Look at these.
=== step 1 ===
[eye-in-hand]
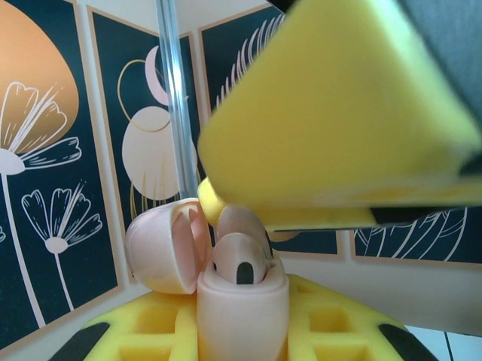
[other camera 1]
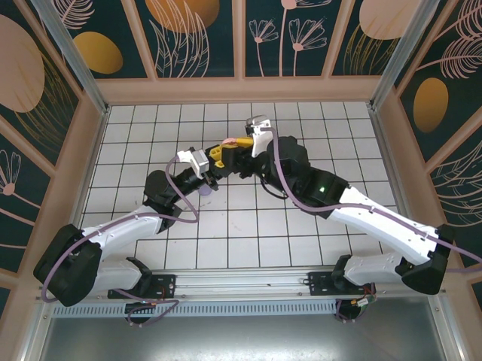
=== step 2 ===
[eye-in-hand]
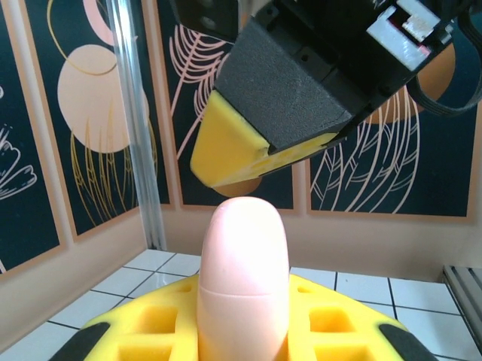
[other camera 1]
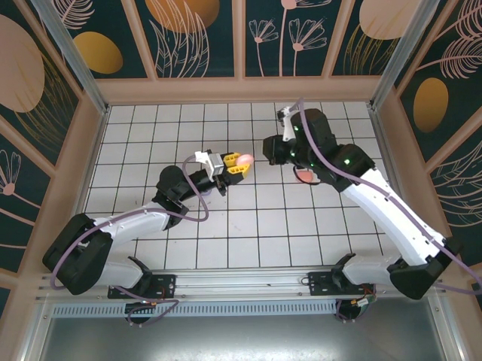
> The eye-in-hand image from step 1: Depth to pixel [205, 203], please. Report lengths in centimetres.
9.6 centimetres
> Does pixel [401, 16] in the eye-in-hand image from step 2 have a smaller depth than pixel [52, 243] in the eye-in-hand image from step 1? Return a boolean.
True
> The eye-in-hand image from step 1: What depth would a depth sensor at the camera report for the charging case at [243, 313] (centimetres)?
5.6 centimetres
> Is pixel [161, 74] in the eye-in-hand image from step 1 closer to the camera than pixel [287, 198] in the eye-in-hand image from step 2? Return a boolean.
False
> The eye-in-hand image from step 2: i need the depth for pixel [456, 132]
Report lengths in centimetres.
56.3 centimetres
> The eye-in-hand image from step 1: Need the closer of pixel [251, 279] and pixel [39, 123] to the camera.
Pixel [251, 279]
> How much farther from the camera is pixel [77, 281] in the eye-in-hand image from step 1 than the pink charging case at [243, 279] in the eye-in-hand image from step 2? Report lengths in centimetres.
53.0 centimetres
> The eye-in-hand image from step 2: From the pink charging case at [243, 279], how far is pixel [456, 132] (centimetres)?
66.2 centimetres
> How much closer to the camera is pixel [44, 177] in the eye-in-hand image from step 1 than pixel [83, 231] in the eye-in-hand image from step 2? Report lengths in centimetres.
12.2 centimetres
